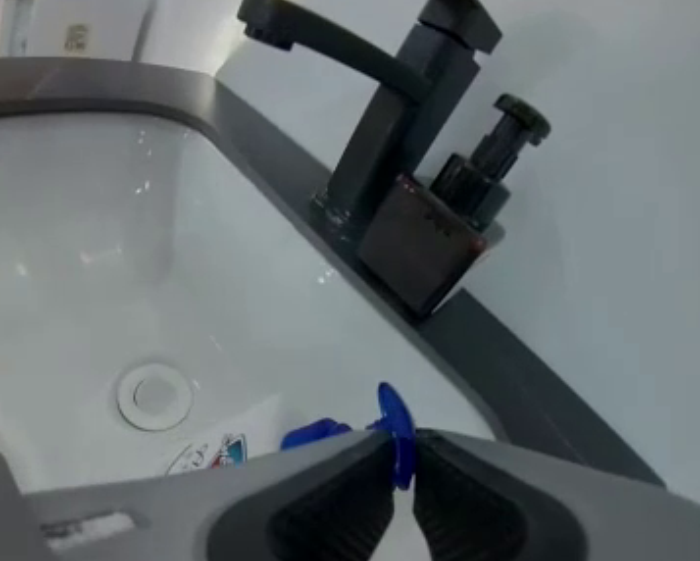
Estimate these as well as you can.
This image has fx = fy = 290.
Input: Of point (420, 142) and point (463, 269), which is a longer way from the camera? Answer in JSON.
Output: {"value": "point (420, 142)"}
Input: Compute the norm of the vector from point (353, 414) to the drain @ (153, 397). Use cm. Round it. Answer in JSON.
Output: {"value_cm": 16}
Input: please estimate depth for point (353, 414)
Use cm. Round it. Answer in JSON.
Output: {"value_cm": 19}
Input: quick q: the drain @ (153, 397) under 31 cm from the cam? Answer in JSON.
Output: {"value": true}
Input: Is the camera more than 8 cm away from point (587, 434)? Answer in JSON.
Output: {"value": true}
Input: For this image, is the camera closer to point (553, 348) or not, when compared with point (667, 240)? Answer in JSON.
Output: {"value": false}
